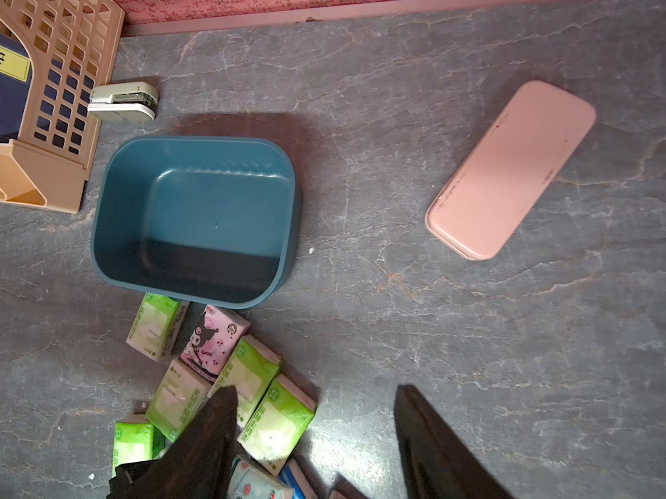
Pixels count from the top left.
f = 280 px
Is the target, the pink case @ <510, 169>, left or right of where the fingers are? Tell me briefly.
Right, judging by the image.
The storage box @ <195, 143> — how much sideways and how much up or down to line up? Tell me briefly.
Adjust 13.8 cm to the left and 4.0 cm up.
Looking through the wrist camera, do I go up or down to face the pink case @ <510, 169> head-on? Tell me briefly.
Move the hand up.
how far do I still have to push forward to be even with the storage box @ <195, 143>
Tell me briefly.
27.5 cm along the approach axis.
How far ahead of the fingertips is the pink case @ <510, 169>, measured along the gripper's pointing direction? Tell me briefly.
Something like 20.1 cm.
